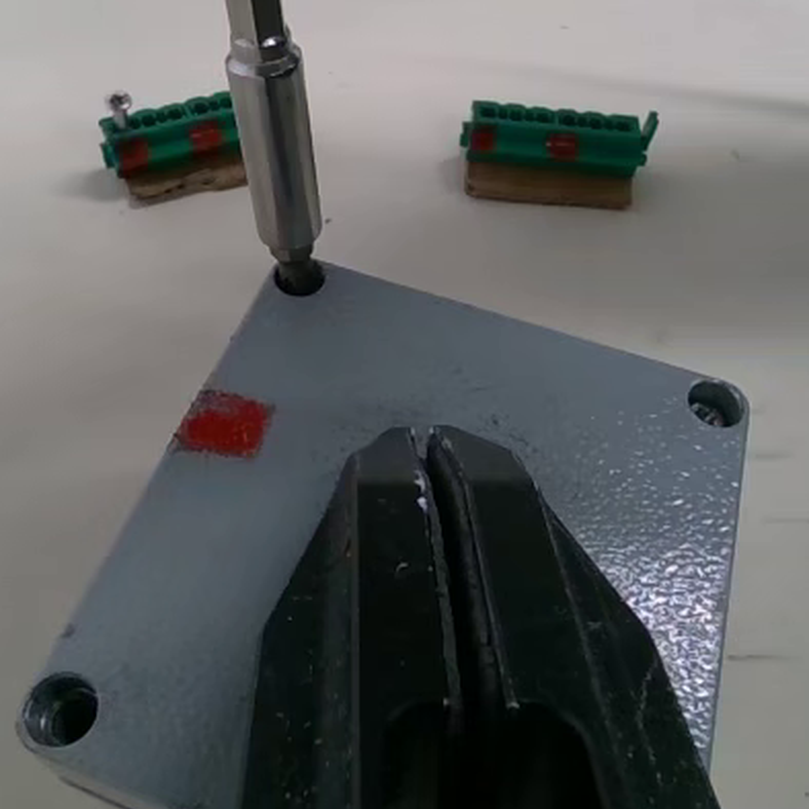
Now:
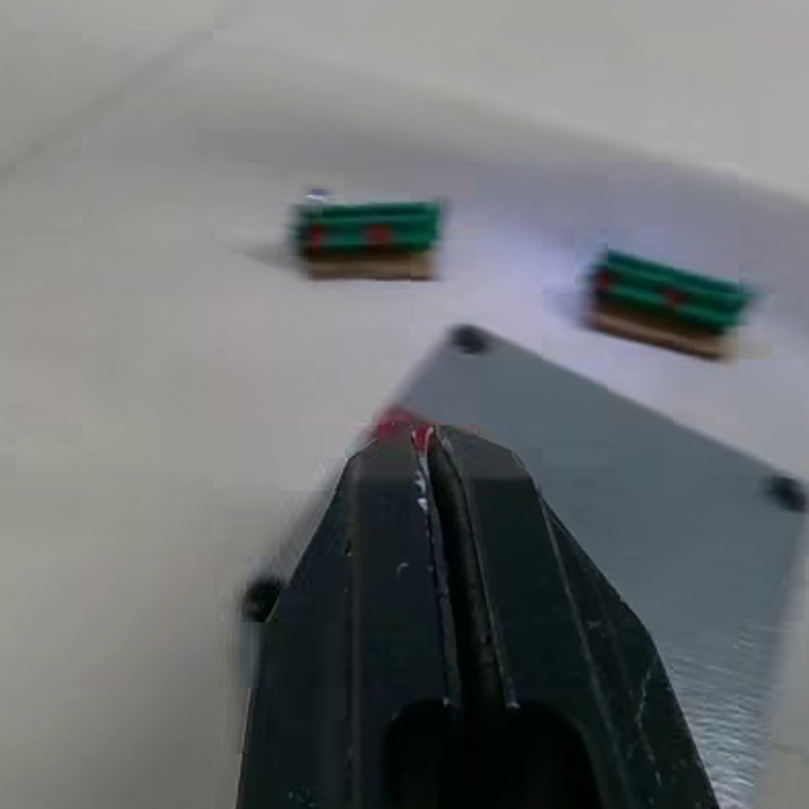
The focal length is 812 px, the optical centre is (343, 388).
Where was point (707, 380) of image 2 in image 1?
[614, 240]
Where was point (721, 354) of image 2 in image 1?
[631, 201]
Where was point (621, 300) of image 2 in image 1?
[498, 160]
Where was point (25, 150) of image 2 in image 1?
out of view
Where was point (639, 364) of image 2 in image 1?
[534, 234]
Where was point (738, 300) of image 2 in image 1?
[643, 139]
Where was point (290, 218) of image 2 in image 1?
[102, 133]
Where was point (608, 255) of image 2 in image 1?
[479, 110]
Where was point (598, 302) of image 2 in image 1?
[470, 167]
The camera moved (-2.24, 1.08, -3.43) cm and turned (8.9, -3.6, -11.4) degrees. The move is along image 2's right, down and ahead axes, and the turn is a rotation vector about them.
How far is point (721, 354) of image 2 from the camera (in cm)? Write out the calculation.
Same point in image 1: (631, 201)
Lens distortion: small
Corrected for the turn = (631, 201) rotated by (-8.9, 3.6, 11.4) degrees = (703, 392)
Shift in y = 392 − 354 = 38 px
Pixels from centre = 392 − 388 = 4 px
Depth = (focal length × move down − pixels from centre × move ahead) / shift = (812 × 1.08 − 4 × (-3.43)) / 38 = (876.96 − (-13.72)) / 38 = 890.68 / 38 = 23.4 cm
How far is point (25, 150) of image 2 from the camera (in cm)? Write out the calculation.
Same point in image 1: out of view, so can't triangulate
Depth by eye ≈ 27.0 cm
